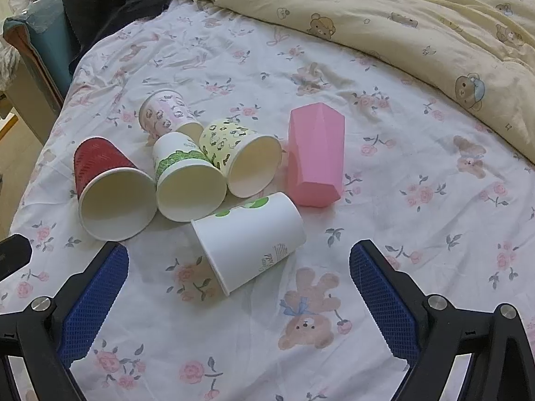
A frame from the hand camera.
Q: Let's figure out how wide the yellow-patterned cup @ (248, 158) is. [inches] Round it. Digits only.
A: 2
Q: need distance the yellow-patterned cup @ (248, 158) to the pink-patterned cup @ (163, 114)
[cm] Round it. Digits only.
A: 13
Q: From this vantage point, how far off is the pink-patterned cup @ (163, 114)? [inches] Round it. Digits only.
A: 13
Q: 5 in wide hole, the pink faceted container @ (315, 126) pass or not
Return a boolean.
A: True
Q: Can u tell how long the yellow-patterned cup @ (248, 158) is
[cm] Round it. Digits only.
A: 8
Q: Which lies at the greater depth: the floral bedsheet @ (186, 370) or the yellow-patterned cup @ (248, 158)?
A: yellow-patterned cup
